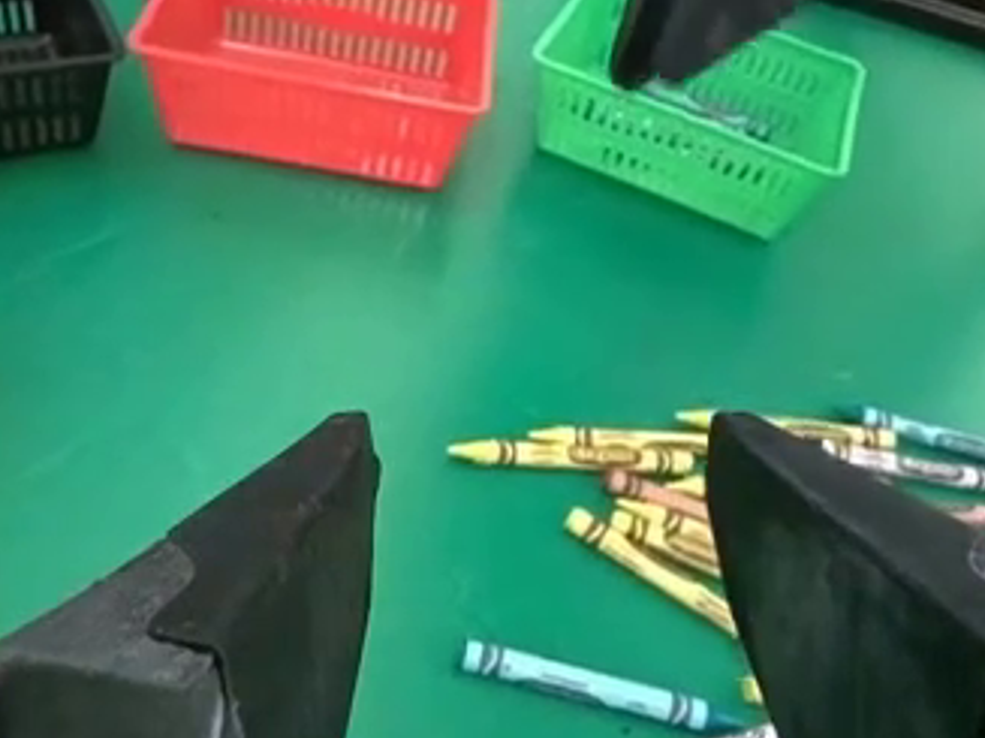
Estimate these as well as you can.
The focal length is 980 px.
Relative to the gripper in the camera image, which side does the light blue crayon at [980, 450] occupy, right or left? right
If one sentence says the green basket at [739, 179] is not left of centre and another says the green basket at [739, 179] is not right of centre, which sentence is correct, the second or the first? the first
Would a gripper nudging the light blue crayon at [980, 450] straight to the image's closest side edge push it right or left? right
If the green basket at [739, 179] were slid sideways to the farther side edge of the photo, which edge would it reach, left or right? left
